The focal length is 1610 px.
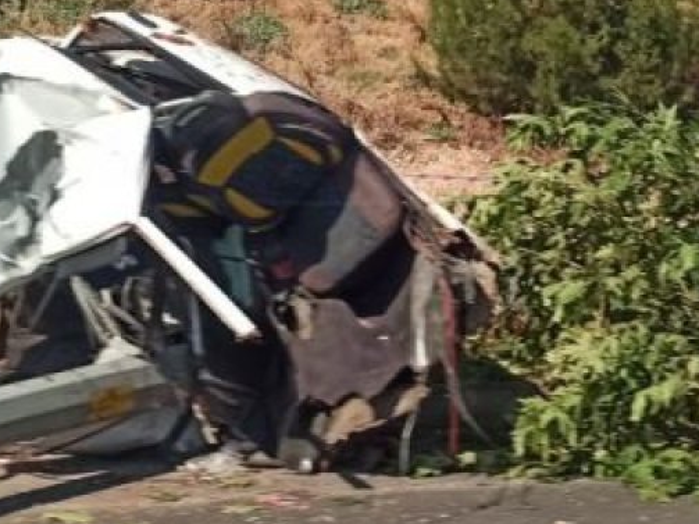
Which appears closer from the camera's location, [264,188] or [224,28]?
[264,188]

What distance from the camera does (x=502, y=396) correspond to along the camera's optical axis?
26.0 ft

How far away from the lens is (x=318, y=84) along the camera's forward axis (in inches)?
1246

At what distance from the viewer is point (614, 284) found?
7.56 metres

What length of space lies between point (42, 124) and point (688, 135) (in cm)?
311

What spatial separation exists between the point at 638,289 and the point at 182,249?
223 centimetres

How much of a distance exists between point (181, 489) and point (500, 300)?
6.08 feet

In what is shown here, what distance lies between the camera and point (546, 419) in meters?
7.18

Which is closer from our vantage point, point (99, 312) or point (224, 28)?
point (99, 312)

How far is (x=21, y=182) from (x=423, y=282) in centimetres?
175

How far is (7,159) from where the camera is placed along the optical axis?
668 centimetres

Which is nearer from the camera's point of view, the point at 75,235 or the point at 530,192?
the point at 75,235

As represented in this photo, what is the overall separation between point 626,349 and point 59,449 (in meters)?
2.55

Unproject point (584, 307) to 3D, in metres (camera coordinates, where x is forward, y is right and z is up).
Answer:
(7.61, 1.09, -0.21)

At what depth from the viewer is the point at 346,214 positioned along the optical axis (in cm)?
712

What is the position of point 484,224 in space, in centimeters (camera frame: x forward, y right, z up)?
(795, 66, 19)

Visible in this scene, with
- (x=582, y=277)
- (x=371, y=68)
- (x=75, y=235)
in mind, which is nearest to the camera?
(x=75, y=235)

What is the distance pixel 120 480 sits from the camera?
6.81 metres

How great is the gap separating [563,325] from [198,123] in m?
2.00

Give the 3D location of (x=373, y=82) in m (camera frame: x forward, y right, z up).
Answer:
(31.68, 0.46, 3.53)

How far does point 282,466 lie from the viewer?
23.1 feet

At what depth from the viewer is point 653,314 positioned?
7.56m

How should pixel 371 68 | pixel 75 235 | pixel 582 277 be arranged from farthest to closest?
pixel 371 68
pixel 582 277
pixel 75 235
